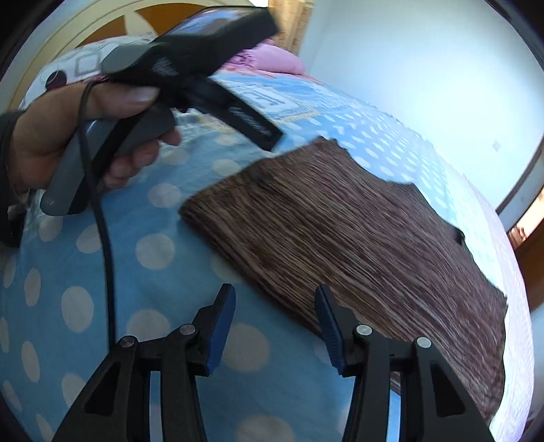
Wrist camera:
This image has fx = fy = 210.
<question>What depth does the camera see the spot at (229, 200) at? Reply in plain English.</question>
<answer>Roughly 16.0 centimetres.</answer>
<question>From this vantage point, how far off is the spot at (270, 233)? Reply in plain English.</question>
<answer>14.9 centimetres or so.</answer>
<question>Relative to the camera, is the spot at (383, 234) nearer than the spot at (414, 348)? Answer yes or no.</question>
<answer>No.</answer>
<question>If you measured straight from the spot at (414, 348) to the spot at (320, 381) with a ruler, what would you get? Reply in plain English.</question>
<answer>Around 5.8 centimetres, point to point.</answer>
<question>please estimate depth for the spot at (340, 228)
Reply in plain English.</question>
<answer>About 16.6 centimetres from the camera.</answer>
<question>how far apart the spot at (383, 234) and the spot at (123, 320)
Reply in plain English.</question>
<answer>I'd say 21.1 centimetres.</answer>
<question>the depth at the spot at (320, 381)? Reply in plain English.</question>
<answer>It's roughly 8.9 centimetres from the lens.</answer>
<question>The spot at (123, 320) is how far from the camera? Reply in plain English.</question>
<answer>Roughly 8.3 centimetres from the viewpoint.</answer>
